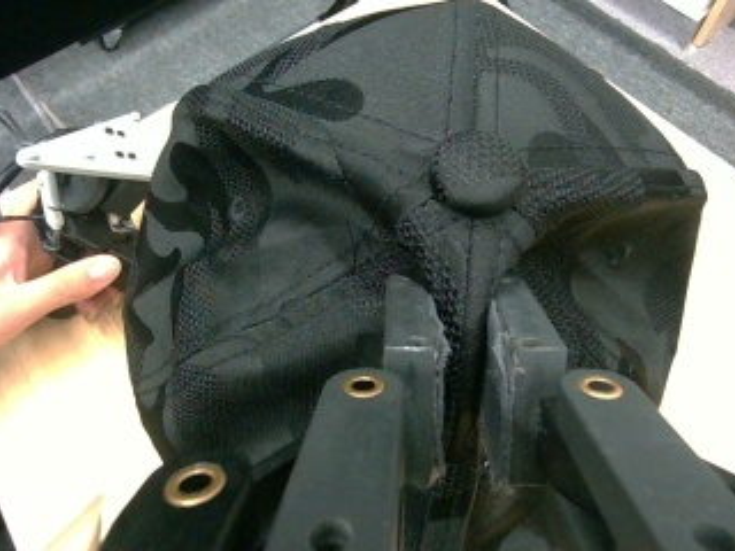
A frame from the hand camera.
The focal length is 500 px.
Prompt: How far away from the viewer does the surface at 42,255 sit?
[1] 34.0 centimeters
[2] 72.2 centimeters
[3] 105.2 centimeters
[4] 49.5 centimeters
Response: [1] 34.0 centimeters

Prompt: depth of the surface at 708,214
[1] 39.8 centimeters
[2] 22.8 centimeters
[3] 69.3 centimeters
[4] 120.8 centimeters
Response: [1] 39.8 centimeters

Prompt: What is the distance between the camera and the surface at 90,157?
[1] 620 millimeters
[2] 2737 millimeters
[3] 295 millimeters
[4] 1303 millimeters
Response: [3] 295 millimeters

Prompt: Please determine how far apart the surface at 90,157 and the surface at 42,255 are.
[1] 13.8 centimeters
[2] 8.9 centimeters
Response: [2] 8.9 centimeters

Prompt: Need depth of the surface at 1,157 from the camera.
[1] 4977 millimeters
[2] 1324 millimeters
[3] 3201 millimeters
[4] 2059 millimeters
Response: [2] 1324 millimeters

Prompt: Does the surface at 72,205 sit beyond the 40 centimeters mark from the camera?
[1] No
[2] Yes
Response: [1] No

